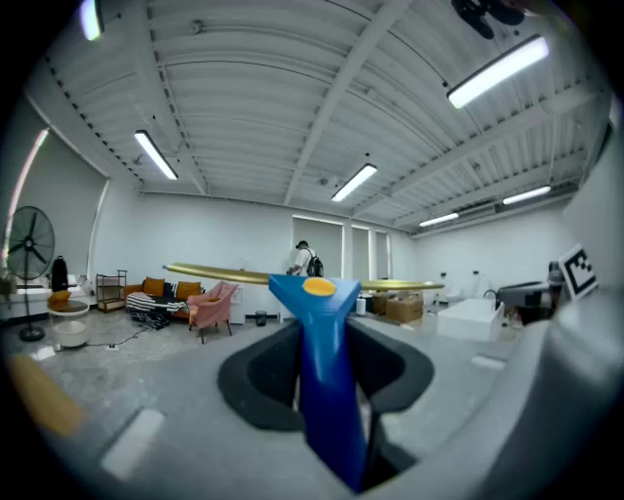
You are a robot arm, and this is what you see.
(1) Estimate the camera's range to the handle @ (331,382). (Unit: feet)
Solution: 0.2 feet
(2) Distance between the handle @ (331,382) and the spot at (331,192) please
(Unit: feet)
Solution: 11.0 feet
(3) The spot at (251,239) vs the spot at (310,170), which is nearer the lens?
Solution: the spot at (310,170)
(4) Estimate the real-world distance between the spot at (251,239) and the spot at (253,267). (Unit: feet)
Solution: 2.0 feet
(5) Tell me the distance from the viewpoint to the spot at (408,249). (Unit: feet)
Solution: 16.5 feet
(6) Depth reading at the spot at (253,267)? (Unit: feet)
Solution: 10.0 feet
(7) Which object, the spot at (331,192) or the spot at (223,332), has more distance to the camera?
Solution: the spot at (331,192)
